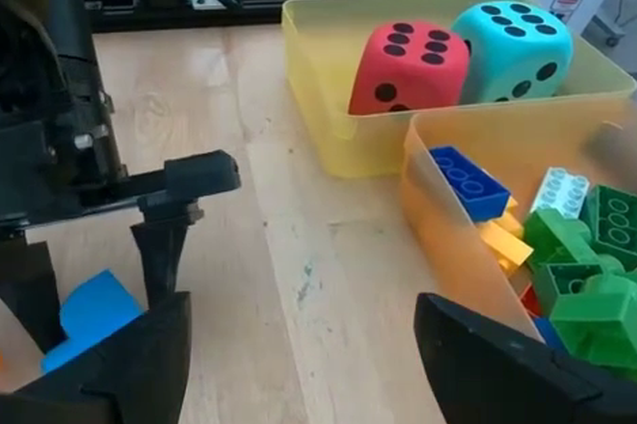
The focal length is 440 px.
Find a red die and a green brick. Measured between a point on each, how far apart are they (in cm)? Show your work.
Red die: pixel (413, 69), depth: about 32.0 cm
Green brick: pixel (611, 214), depth: about 31.0 cm
Offset in the image plane: about 17.4 cm
Depth offset = 32.0 - 31.0 = 1.0 cm
Total distance = sqrt(offset in the image plane^2 + depth offset^2) = sqrt(17.4^2 + 1.0^2) = 17.4 cm
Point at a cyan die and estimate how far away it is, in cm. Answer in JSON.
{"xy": [518, 37], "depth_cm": 34.6}
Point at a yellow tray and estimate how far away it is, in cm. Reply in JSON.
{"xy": [328, 23], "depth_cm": 42.7}
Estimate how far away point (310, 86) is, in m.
0.360
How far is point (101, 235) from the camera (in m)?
0.313
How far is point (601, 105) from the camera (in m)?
0.330
